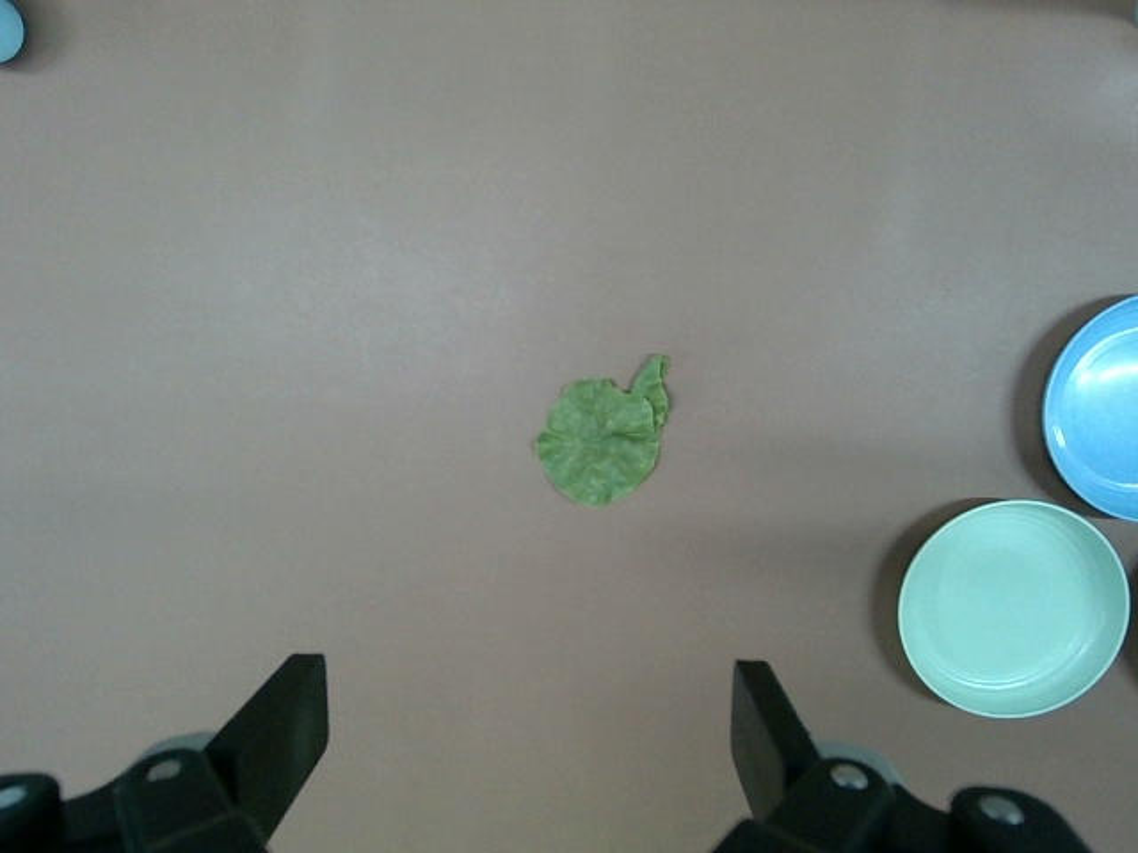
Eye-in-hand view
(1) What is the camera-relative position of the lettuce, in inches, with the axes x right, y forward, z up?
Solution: (0.9, 24.3, -0.3)
